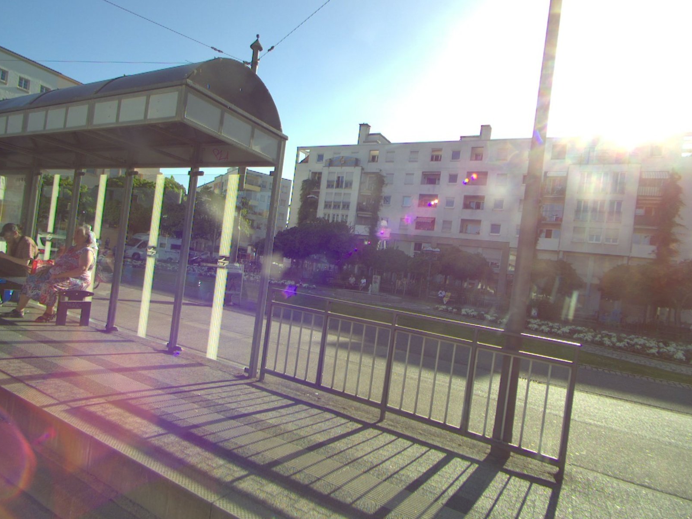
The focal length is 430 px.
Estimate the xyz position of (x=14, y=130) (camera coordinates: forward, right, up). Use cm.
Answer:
(474, -381, 143)

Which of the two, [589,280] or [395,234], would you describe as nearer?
[589,280]

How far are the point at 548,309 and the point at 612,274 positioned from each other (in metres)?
14.4

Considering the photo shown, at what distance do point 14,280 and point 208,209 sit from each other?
71.4 m

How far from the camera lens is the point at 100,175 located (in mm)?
6054

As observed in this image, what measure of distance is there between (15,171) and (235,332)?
189 inches

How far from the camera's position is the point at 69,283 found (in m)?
5.63

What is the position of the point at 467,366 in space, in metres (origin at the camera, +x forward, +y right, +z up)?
(8.82, 2.48, -2.12)

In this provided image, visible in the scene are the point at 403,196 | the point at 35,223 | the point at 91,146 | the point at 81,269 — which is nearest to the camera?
the point at 81,269

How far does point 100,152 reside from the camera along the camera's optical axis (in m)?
6.18

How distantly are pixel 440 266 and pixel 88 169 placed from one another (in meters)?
29.9

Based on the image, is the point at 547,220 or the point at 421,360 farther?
the point at 547,220

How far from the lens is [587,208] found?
45.7m

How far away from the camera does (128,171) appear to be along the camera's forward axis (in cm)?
575

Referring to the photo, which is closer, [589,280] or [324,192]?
[589,280]

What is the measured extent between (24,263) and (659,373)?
43.5 feet

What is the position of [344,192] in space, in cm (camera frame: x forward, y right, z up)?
(5939, -19, 887)

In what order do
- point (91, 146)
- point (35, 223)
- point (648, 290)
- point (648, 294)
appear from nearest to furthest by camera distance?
point (91, 146) < point (35, 223) < point (648, 290) < point (648, 294)

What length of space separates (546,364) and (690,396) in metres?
7.42

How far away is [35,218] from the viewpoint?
7064 mm

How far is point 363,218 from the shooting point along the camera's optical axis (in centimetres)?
6019

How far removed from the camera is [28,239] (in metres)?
6.63

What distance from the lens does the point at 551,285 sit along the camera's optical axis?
30700 millimetres
